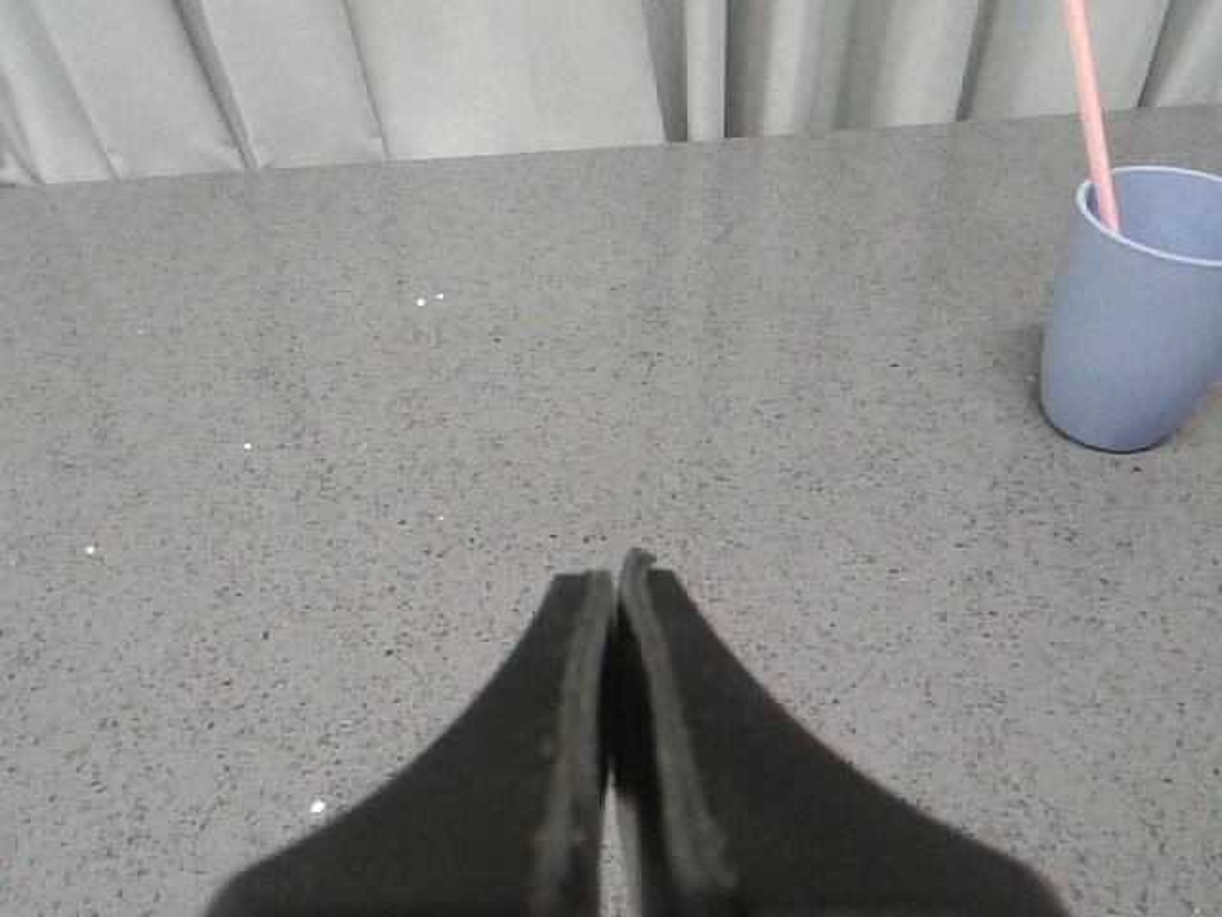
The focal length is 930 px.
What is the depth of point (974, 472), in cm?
41.0
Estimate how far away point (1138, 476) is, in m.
0.406
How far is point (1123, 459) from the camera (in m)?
0.414
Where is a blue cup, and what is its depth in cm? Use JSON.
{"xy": [1135, 319], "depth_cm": 36.6}
